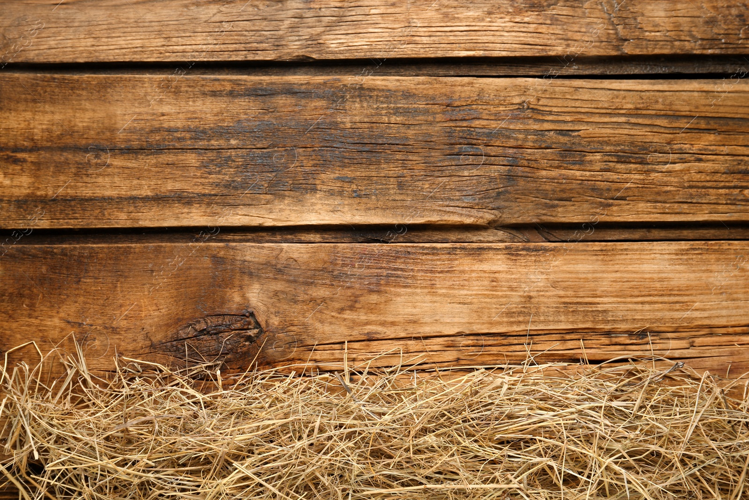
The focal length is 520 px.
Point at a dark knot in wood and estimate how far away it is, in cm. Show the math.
Position in the image: (215, 341)
Opposite edges: (154, 350), (264, 332)
Size in pixels = sqrt((264 - 154)**2 + (350 - 332)**2) = 111 px
Actual size ~ 9.5 cm
Depth = focal length * actual size / size in pixels = 520 * 9.5 / 111 = 44.5 cm
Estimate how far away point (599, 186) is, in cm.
46.0
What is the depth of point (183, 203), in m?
0.451
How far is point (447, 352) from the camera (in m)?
0.451
